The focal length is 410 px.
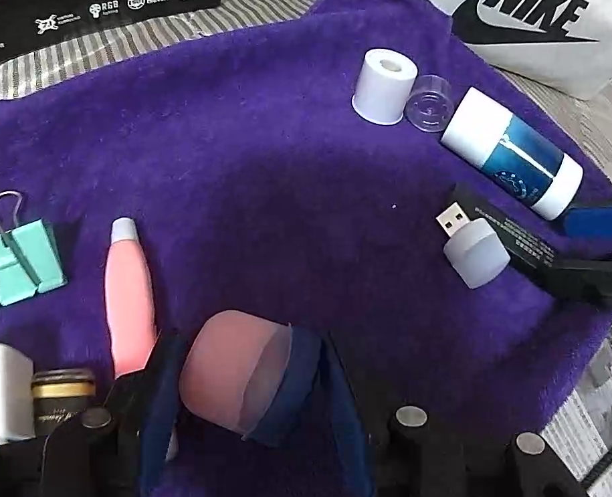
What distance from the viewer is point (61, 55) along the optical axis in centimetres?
21.1

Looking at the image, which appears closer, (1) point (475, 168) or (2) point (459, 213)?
(2) point (459, 213)

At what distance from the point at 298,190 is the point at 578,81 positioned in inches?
11.86

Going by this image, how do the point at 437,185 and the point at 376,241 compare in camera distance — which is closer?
the point at 376,241

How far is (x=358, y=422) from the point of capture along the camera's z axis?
80mm

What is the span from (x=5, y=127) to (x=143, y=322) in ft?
0.348

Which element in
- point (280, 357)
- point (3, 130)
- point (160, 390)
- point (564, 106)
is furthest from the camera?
point (564, 106)

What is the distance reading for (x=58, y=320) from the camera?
0.127 m

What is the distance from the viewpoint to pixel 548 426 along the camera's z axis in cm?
14.8

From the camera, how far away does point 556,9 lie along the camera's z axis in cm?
22.8

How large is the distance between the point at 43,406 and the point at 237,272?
0.085 m

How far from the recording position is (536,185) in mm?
183

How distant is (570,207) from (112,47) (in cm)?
28.1

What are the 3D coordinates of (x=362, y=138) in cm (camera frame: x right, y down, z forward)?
(2.9, -5.5, 20.3)

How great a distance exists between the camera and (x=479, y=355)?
0.503 ft

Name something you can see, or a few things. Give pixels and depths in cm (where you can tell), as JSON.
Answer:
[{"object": "pale cap", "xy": [124, 229], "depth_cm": 14.1}, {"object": "fuzzy purple towel", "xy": [231, 145], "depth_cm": 18.3}, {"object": "blue band", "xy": [286, 396]}]

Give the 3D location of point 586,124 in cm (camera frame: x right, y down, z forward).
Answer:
(25.2, -10.4, 28.9)

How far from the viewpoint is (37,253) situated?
0.124m
